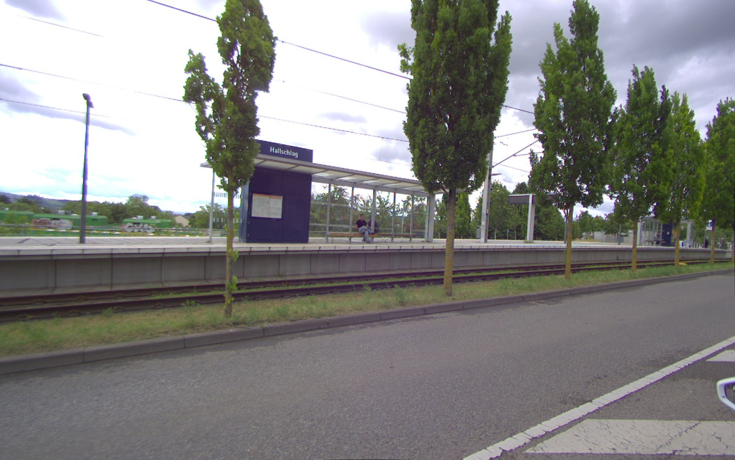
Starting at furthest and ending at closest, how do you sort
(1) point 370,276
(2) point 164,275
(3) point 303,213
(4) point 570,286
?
(3) point 303,213, (1) point 370,276, (2) point 164,275, (4) point 570,286

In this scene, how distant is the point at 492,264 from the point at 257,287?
38.5ft

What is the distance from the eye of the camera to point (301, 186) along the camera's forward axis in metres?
15.0

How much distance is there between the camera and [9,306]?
7.15 metres

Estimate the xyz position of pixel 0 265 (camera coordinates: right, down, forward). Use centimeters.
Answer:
(-901, 77, 920)

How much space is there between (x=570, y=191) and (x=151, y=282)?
13115 mm

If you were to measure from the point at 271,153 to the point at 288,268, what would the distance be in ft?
12.6

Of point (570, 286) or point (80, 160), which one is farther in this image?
point (80, 160)

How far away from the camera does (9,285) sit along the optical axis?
922 cm

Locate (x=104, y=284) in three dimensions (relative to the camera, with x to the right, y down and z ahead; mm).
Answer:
(-7074, 1310, 10032)

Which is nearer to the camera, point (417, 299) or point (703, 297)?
point (417, 299)

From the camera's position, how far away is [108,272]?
1039 centimetres

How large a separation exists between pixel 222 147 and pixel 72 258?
6.74 meters

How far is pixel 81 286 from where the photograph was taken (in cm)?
964

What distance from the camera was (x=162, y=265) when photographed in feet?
36.5

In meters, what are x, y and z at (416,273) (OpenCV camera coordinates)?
(1.74, 1.47, 14.14)

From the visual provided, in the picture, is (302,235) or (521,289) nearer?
(521,289)

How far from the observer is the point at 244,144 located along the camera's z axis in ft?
21.5

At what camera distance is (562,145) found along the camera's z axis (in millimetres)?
13536

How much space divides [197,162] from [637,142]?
17.5 metres

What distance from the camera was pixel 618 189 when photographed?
16206 mm

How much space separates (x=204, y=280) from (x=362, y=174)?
7.47m

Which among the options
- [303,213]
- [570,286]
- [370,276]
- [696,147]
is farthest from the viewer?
[696,147]
